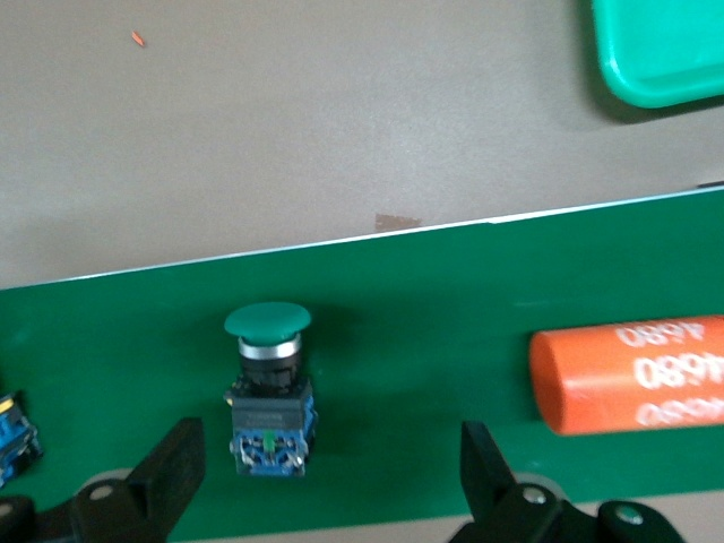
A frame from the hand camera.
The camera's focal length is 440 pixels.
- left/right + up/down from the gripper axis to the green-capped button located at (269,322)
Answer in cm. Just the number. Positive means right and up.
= -3.2, 3.3
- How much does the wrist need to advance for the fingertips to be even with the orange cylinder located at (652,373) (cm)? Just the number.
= 2.1
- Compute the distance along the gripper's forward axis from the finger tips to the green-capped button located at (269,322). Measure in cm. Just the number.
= 3.9
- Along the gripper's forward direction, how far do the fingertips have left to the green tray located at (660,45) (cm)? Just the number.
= 11.5
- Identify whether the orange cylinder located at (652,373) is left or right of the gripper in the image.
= right
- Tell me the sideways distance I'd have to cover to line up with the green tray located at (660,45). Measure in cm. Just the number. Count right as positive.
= 18.8
